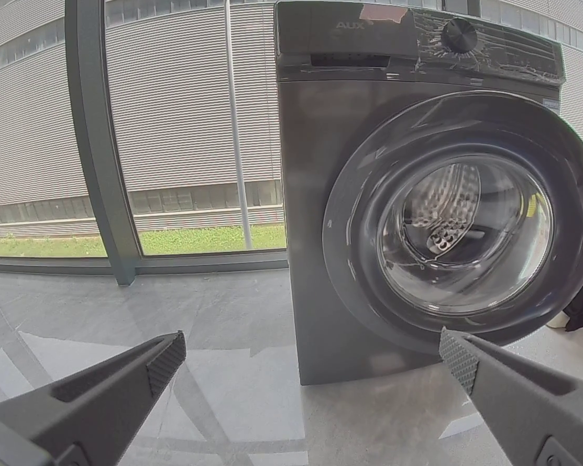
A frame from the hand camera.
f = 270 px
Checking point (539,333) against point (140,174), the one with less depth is point (539,333).
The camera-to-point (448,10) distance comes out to 76.2 centimeters.
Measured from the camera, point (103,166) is 94.2 centimeters away.
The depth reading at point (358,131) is 38.9 centimeters.
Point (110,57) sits 84.3 centimeters from the camera.
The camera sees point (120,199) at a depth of 107.0 centimeters.
